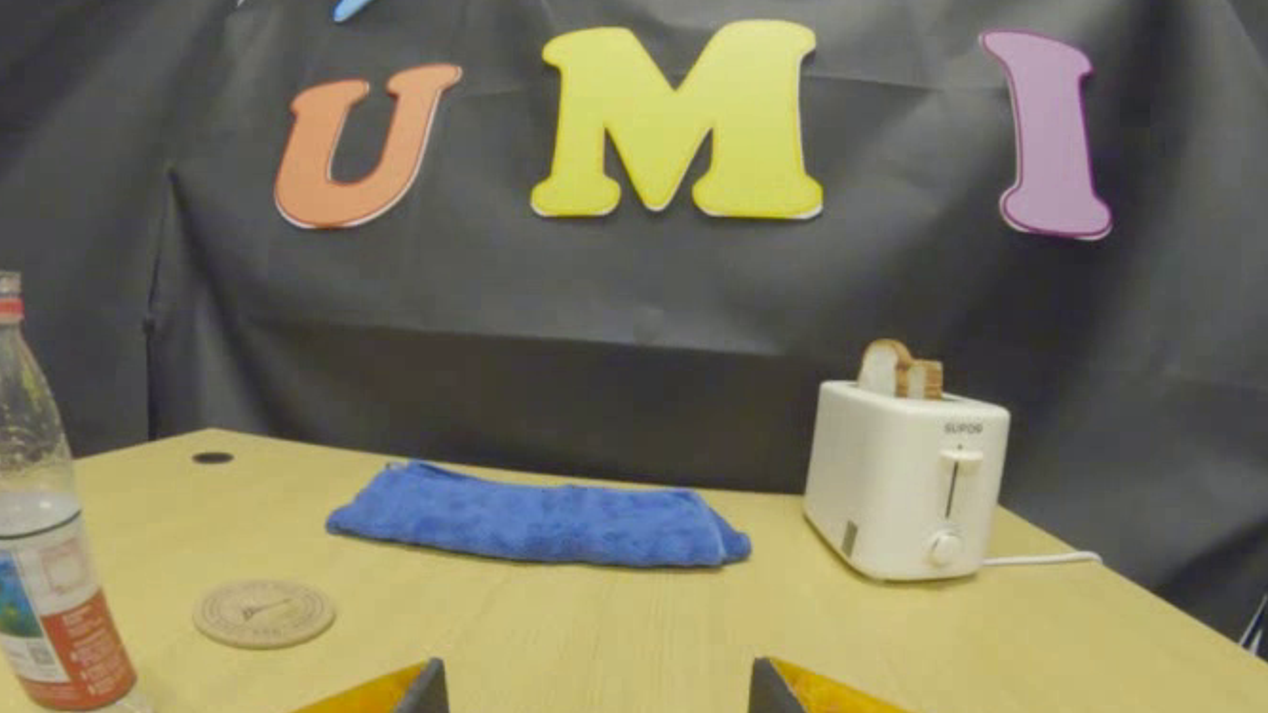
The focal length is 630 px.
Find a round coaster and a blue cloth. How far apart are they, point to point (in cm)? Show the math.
Round coaster: pixel (263, 613), depth ≈ 33.4 cm
Blue cloth: pixel (538, 518), depth ≈ 53.2 cm
Offset in the image plane ≈ 16.4 cm
Depth offset = 53.2 − 33.4 = 19.8 cm
Distance = √(offset in the image plane² + depth offset²) = √(16.4² + 19.8²) = 25.7 cm
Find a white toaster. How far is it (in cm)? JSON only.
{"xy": [905, 478], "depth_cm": 45.2}
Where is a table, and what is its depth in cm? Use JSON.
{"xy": [603, 634], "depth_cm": 37.0}
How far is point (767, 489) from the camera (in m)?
0.766
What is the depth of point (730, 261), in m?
0.720
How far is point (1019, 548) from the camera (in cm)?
53.2
